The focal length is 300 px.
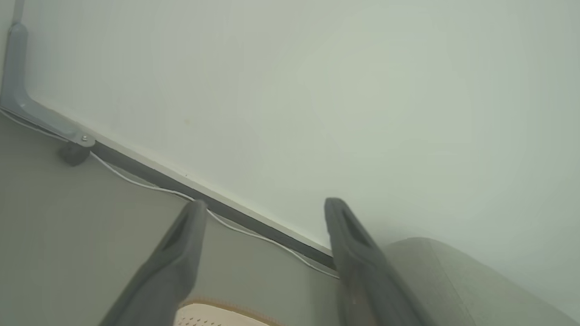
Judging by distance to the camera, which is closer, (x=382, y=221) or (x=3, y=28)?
(x=3, y=28)

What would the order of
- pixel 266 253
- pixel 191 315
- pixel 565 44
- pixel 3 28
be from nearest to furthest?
pixel 191 315 < pixel 3 28 < pixel 565 44 < pixel 266 253

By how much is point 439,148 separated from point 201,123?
1.893ft

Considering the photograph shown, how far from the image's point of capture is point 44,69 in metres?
0.627

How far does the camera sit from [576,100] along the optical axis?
26.53 inches

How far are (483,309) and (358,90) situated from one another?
49.8 centimetres

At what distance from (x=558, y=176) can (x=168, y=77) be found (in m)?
0.999

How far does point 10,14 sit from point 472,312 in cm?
103.3

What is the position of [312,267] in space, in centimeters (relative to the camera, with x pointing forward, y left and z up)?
(91.3, -7.3, -32.9)

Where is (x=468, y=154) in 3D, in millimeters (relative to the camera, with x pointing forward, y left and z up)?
(753, -443, 20)

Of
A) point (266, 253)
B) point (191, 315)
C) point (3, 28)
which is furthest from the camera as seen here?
point (266, 253)

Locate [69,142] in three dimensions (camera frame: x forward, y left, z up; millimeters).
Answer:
(661, 519, 51)

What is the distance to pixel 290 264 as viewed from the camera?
0.864 m

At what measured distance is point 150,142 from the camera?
2.393ft

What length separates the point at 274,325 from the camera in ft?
1.598

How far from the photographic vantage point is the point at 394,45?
62.0cm

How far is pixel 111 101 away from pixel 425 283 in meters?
0.810

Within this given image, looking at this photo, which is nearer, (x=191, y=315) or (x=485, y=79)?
(x=191, y=315)

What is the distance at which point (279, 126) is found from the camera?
2.332 ft

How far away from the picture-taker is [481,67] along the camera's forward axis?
25.30 inches

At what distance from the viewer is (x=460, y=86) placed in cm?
66.5

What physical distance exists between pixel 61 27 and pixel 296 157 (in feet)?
1.902
